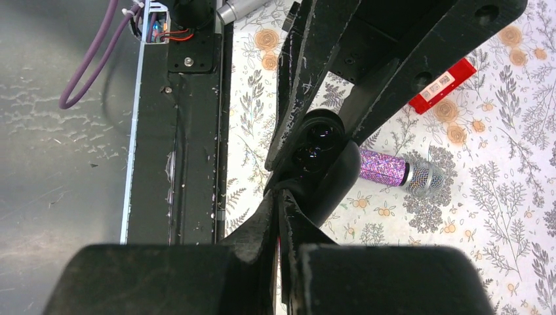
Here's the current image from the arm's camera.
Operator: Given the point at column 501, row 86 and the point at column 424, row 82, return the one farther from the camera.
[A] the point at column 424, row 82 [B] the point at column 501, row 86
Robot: B
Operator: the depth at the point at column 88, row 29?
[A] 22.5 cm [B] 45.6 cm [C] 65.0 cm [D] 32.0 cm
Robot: B
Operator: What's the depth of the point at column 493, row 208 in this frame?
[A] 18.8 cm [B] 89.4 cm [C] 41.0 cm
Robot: C
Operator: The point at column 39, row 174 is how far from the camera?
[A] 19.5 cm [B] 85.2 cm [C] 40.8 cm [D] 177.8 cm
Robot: C
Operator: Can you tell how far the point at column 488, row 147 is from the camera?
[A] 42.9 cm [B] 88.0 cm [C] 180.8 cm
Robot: A
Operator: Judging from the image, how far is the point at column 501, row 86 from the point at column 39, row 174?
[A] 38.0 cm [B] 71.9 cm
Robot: B
